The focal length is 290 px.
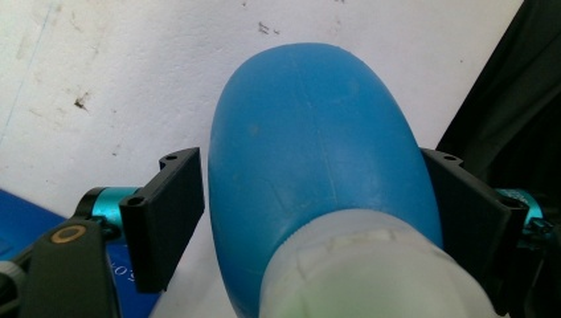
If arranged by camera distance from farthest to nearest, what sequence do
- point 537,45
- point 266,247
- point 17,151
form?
point 537,45 → point 17,151 → point 266,247

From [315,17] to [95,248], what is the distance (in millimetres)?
202

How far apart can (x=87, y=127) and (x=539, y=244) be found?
0.254 meters

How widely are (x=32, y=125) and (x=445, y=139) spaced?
1.402 ft

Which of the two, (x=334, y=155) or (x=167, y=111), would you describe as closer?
(x=334, y=155)

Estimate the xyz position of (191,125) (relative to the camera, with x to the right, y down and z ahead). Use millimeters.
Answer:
(-67, -26, 216)

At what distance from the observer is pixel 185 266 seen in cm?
23.4

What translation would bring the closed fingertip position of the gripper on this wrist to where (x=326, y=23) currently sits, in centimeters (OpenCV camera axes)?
(2.4, -10.7, 9.6)

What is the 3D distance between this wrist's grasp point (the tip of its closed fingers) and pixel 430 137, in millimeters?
160

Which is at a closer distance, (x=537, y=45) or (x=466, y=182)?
(x=466, y=182)

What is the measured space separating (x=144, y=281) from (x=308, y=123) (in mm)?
61

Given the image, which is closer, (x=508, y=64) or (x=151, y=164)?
(x=151, y=164)

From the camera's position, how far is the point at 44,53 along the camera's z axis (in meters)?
0.202

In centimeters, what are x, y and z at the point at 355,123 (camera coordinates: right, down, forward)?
(2.1, -1.0, 8.1)

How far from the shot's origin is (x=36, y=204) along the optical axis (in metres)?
0.219

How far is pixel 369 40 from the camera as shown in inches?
8.39

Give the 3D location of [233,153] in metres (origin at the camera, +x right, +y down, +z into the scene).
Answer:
(-0.013, -0.002, 0.082)

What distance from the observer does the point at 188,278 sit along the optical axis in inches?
9.30

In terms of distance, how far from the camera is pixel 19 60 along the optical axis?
20.2 cm

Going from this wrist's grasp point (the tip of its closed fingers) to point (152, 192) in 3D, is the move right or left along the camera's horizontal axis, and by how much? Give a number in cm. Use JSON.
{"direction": "left", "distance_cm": 4.3}

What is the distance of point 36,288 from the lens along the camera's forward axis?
5.0cm

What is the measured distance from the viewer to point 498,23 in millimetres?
216

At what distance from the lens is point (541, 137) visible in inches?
11.85

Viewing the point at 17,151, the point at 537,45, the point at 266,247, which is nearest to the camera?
the point at 266,247

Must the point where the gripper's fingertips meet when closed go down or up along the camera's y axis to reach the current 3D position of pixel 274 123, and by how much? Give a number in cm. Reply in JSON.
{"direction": "up", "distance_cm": 1.7}

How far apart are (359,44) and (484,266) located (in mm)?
180

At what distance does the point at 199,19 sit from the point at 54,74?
111mm
